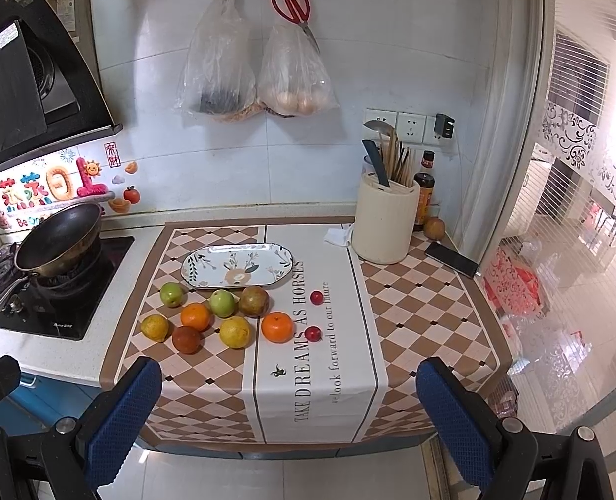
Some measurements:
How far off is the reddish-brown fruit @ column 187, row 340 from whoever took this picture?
~54.4 cm.
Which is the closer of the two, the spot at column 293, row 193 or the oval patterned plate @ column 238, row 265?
The oval patterned plate @ column 238, row 265.
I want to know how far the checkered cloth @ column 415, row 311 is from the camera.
~66.0 cm.
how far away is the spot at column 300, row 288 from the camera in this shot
~71.3 cm.
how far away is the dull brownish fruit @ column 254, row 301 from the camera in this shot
~61.5 cm.
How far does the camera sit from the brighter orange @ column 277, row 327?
~57.9 cm.
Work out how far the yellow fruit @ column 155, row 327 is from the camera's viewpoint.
~55.3 cm.
